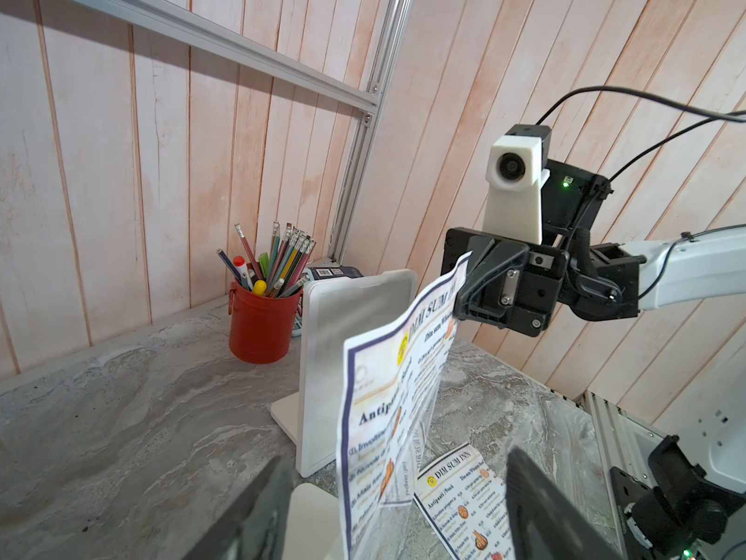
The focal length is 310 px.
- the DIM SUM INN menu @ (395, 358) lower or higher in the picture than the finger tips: higher
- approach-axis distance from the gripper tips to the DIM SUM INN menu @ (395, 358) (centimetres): 4
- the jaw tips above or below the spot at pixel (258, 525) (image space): above
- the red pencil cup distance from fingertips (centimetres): 39
